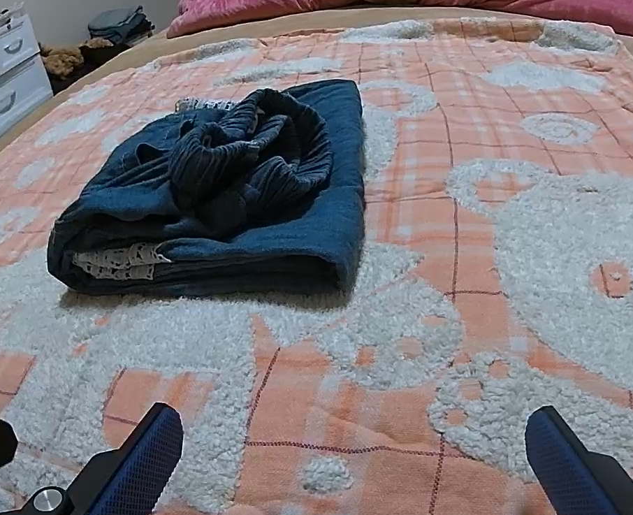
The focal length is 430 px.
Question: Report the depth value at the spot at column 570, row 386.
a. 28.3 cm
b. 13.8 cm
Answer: b

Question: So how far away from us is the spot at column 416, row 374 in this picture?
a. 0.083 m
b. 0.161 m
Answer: b

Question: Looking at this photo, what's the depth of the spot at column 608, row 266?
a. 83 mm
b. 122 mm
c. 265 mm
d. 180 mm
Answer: d

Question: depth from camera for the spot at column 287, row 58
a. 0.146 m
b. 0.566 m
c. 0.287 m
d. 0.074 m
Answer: b

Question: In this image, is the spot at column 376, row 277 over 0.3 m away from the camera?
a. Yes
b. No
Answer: b

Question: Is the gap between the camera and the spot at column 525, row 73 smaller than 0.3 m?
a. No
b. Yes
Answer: a

